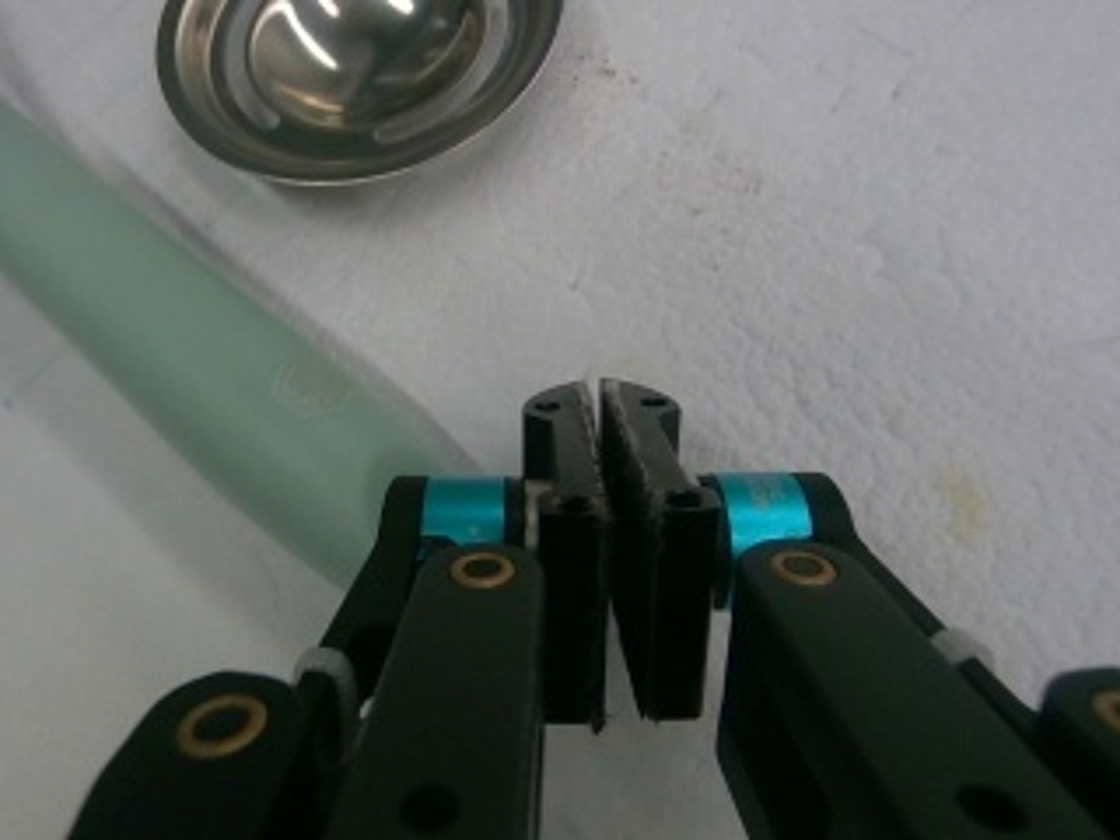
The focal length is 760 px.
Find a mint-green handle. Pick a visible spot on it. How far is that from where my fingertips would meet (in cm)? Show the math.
Where the fingertips would meet: at (575, 462), depth ≈ 11.2 cm
Mint-green handle: at (295, 435), depth ≈ 11.5 cm
Ahead = object depth - fingertip depth = 11.5 - 11.2 = 0.3 cm
Right of the fingertips ≈ -4.2 cm
Down from the fingertips ≈ -0.4 cm
Straight-line distance = √(ahead² + right² + down²) = √(0.3² + (-4.2)² + (-0.4)²) = 4.2 cm
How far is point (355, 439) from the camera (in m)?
0.105
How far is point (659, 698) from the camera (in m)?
0.076
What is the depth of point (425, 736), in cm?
4.9
